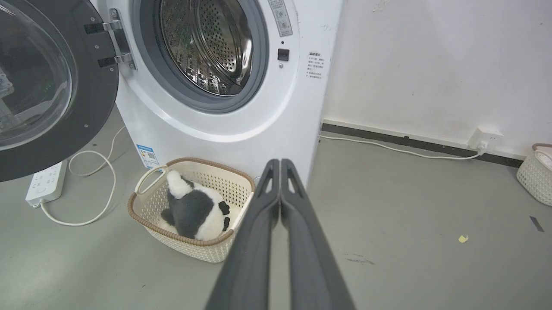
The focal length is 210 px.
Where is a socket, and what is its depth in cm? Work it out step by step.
Location: (485, 134)
Opposite edges: (471, 136), (501, 142)
Apparent size = sqrt((501 - 471)^2 + (142 - 136)^2) = 31 px
Actual size: about 12.0 cm
Distance from the camera = focal length * actual size / apparent size = 210 * 12.0 / 31 = 81.3 cm
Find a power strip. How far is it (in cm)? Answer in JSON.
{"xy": [46, 183], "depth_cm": 73.3}
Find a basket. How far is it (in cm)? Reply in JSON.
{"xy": [215, 175], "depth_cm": 66.9}
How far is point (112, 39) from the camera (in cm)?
49.9
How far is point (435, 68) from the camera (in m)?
0.803
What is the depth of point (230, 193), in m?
0.688
